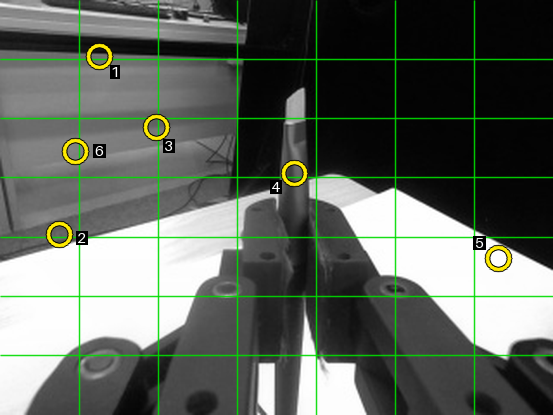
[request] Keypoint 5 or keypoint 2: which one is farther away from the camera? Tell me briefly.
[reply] Looks like keypoint 2.
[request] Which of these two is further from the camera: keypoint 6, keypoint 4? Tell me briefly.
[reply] Keypoint 6 is further away.
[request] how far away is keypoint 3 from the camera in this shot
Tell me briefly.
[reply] Around 1563 millimeters.
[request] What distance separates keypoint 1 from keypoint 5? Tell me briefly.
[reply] About 1321 millimeters.
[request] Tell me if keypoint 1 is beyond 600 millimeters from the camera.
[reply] yes
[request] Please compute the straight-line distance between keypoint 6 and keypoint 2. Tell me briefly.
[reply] That's roughly 320 millimeters.
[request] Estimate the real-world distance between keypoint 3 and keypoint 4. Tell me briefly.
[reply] ~1592 millimeters
